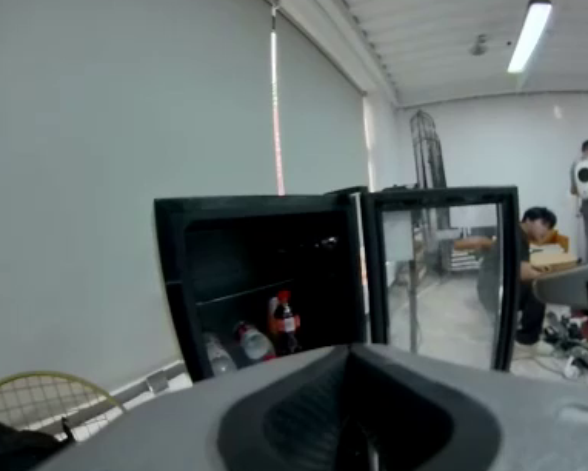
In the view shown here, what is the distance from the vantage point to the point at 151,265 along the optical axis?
82.8 centimetres

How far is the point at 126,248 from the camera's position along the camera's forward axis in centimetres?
75.8

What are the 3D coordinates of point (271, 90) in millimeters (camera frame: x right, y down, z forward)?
(-163, -884, 1296)

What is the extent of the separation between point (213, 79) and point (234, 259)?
2.919ft

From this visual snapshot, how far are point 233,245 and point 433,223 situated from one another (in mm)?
538

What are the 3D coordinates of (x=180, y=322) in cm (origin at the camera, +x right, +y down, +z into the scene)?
(-16.0, 12.0, 30.9)

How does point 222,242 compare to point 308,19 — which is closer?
point 222,242

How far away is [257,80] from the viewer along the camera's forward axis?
47.43 inches

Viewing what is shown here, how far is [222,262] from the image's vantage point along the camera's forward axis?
65.9 cm

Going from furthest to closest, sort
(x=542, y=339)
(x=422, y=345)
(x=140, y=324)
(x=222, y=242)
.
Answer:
(x=542, y=339)
(x=140, y=324)
(x=222, y=242)
(x=422, y=345)

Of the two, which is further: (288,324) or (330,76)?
(330,76)

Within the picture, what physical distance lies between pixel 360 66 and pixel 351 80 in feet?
0.61

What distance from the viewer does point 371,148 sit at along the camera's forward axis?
257.3 cm

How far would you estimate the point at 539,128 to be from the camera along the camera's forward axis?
6.040 ft

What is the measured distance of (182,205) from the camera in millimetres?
314

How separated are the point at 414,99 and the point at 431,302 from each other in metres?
3.50

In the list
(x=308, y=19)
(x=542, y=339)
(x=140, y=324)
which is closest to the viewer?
(x=140, y=324)

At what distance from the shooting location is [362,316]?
49.3cm

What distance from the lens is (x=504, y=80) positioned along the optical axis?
1.98 metres

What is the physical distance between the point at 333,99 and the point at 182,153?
5.101ft

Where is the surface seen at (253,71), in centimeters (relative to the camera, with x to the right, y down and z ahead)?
(-26.3, -92.1, 116.8)

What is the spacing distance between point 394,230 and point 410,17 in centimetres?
241.9

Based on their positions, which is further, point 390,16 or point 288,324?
point 390,16
